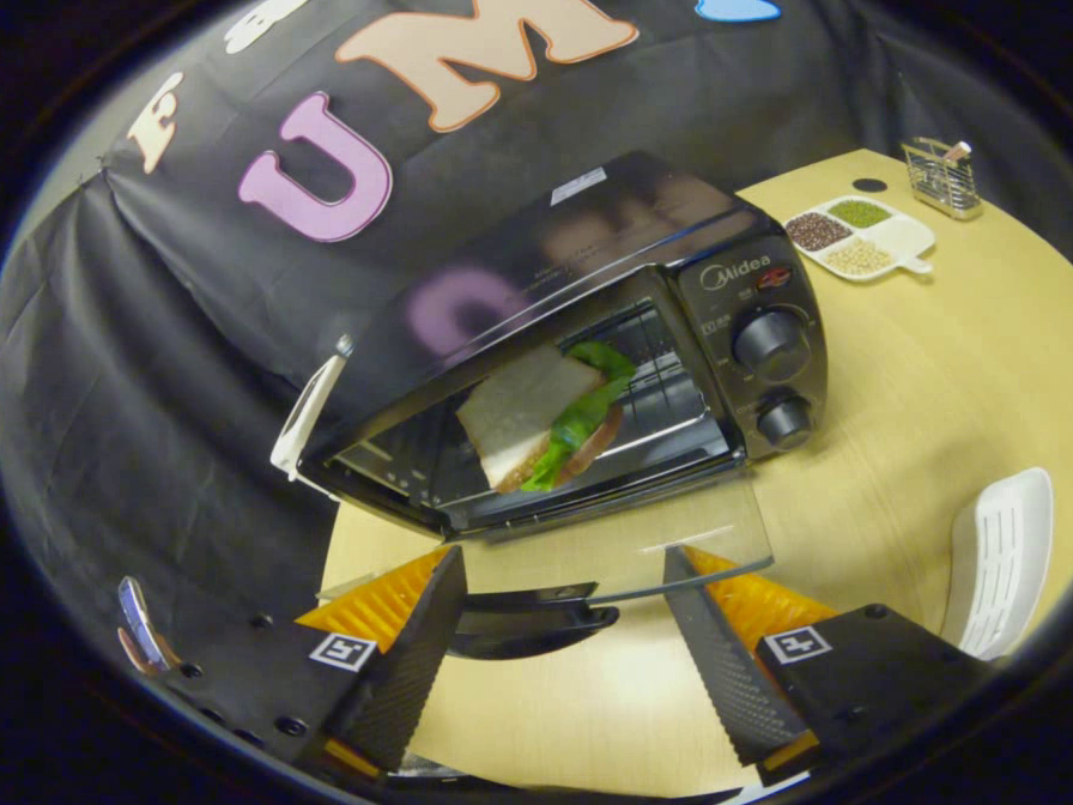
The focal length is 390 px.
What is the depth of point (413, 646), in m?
0.08
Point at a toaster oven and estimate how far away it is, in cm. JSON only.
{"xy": [642, 265], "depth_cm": 13.6}
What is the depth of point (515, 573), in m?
0.30
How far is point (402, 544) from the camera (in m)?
0.41
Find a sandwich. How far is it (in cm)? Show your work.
Pixel: (541, 417)
Edge pixels: (477, 452), (634, 374)
Span in the image = √((634 - 477)² + (452 - 374)²) = 175 px
Actual span ≈ 11.8 cm
Depth = focal length × actual span / span in the image = 390 × 11.8 / 175 = 26.3 cm
